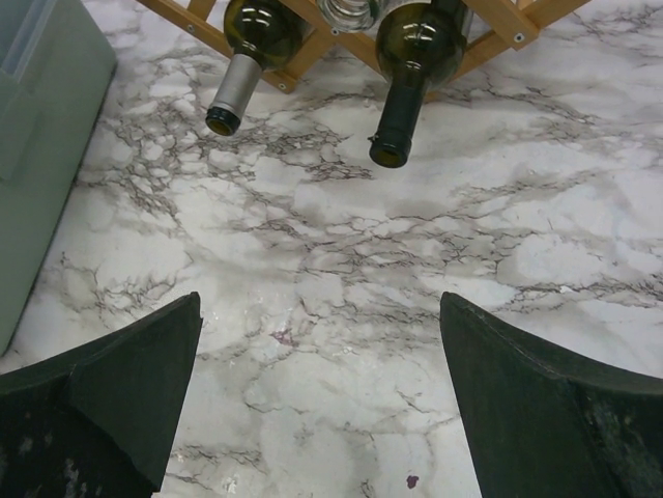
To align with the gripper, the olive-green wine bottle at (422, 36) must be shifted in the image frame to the left.
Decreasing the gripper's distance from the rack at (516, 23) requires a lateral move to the right.
